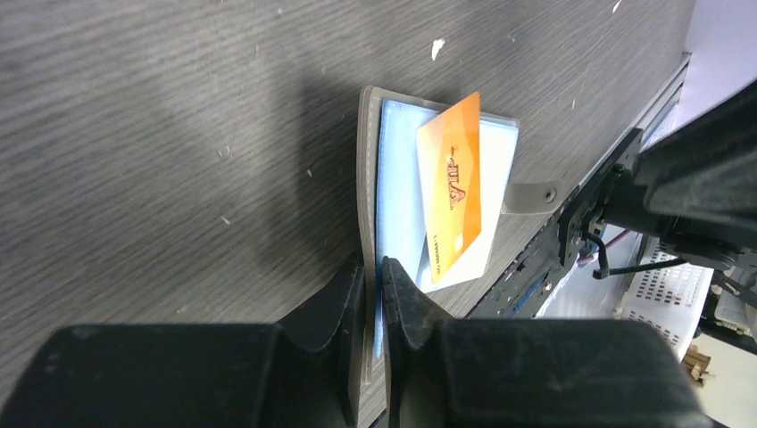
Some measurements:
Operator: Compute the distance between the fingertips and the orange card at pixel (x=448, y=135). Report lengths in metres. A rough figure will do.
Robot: 0.07 m.
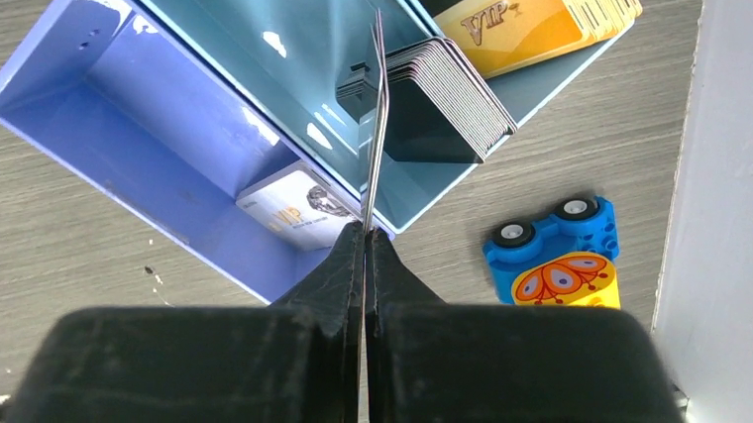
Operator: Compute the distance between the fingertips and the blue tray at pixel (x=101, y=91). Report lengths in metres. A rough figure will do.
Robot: 0.18 m.
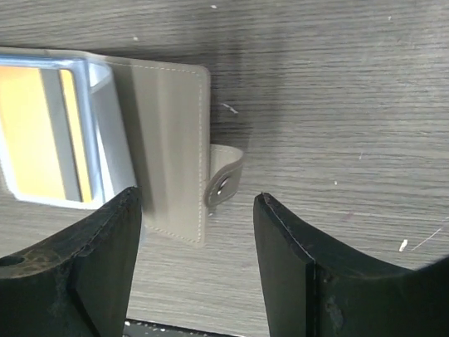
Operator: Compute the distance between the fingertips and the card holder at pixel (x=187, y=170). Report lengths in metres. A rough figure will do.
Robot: 0.06 m.
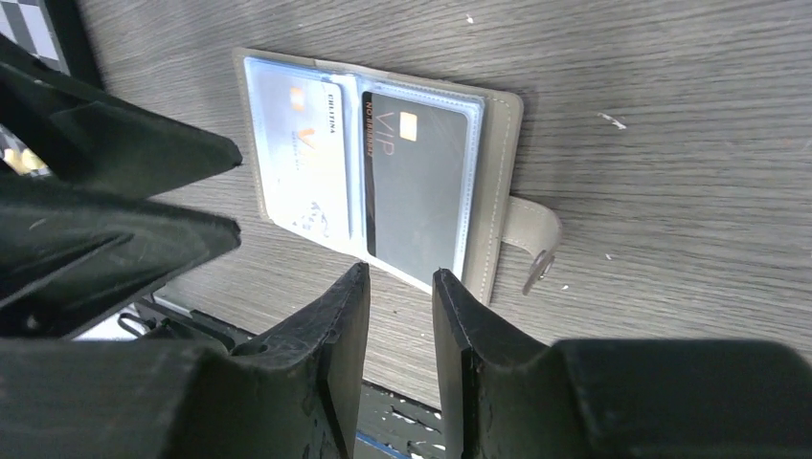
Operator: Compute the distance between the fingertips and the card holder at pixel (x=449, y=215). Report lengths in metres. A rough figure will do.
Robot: 0.04 m.
